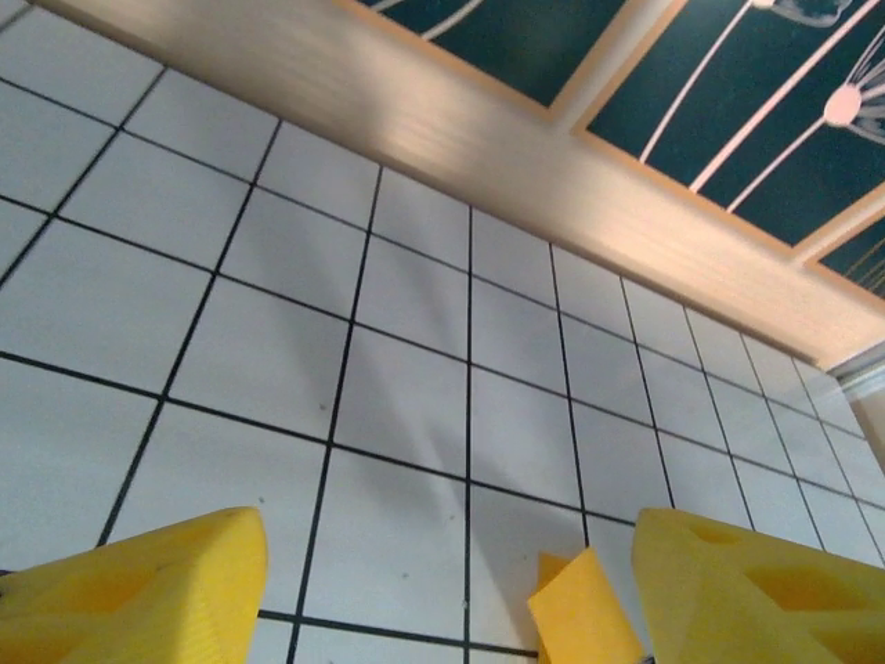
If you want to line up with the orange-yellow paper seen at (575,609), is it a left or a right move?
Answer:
Right.
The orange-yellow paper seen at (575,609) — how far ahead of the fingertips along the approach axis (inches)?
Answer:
About 6.3 inches.
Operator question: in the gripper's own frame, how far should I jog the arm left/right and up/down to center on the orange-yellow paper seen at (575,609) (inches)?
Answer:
Right by 3.2 inches, down by 9.1 inches.
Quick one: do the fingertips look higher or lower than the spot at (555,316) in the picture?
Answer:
Lower.
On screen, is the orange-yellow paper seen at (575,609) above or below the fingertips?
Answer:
Below.
